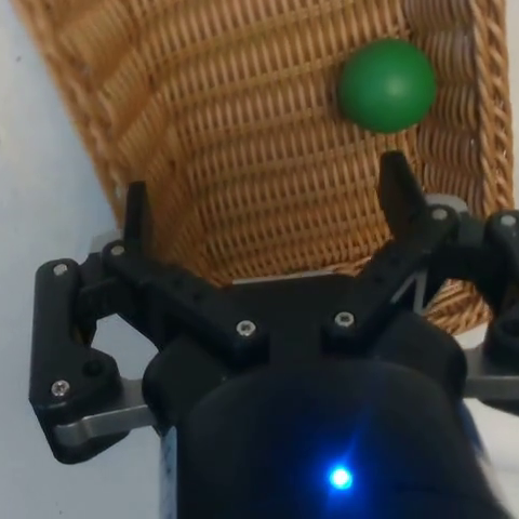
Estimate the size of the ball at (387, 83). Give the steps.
Physical size ≈ 4.3 cm
Edges: (387, 39), (387, 132)
Size in the image = 132 - 39 = 93 px
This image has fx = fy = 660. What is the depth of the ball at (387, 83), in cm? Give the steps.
Depth = focal length * physical size / size in the image = 660 * 4.3 / 93 = 30.5 cm
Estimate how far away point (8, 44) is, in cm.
34.6
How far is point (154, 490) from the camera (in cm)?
58.1
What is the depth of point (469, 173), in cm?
32.3
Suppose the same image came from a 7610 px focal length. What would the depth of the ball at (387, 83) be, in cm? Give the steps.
Depth = focal length * physical size / size in the image = 7610 * 4.3 / 93 = 351.9 cm
